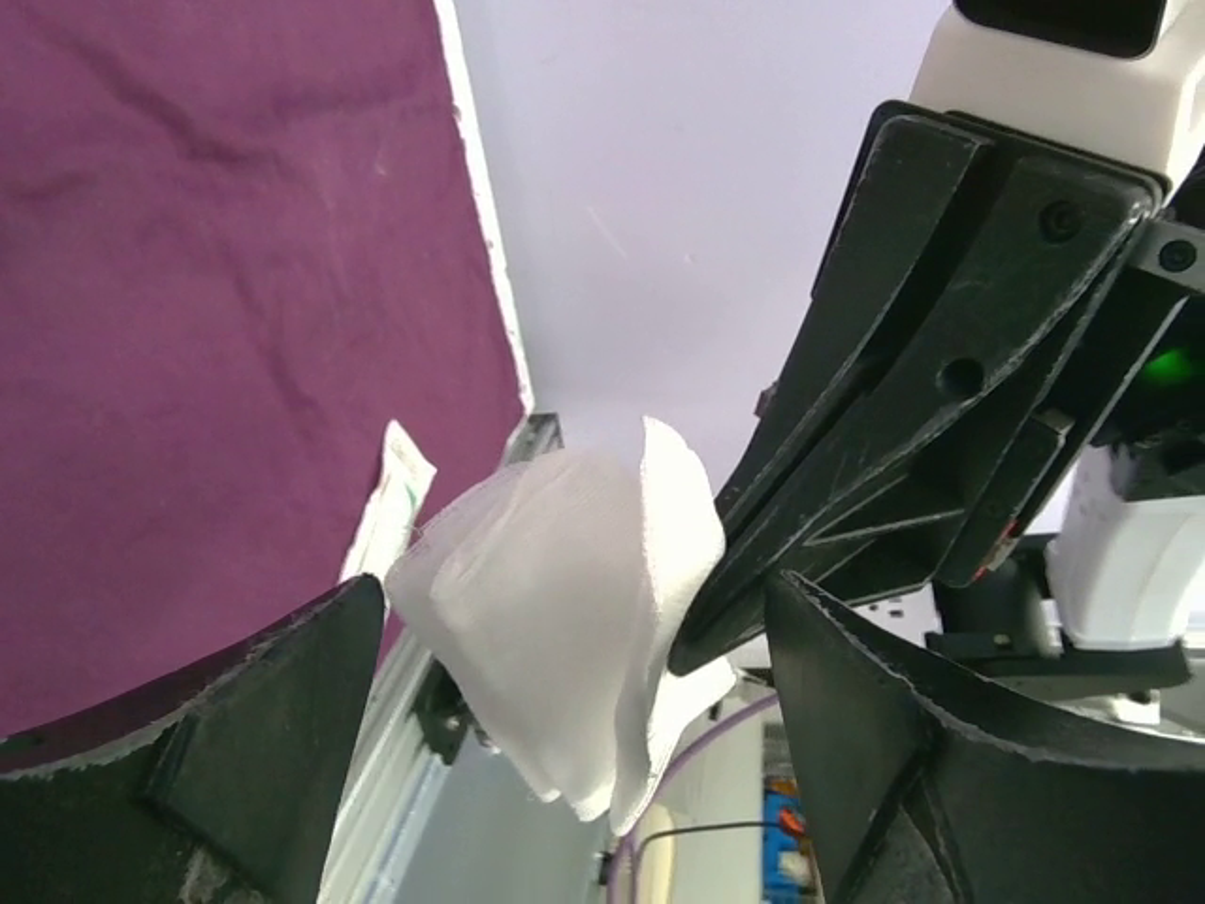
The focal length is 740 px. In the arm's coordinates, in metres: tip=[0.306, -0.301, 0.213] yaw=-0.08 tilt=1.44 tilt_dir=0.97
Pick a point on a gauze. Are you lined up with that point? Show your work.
Gauze: pixel (563, 624)
Where the gripper would land, going straight down: (574, 579)
Offset right in the picture ≈ -0.013 m
Offset up in the picture ≈ -0.008 m
Picture right, in the arm's axes = (cos(yaw), sin(yaw)) = (cos(-0.08), sin(-0.08)) = (0.997, -0.080)
Picture up, in the arm's axes = (-sin(yaw), cos(yaw)) = (0.080, 0.997)
Move = offset right × picture right + offset up × picture up = -0.013 × (0.997, -0.080) + (-0.008) × (0.080, 0.997) = (-0.014, -0.007) m
Target = tip + move = (0.306, -0.301) + (-0.014, -0.007) = (0.292, -0.308) m
Length of the move = √((-0.014)² + (-0.007)²) = 0.016 m
Lined up (within 0.02 m)? 0.016 < 0.02, so yes
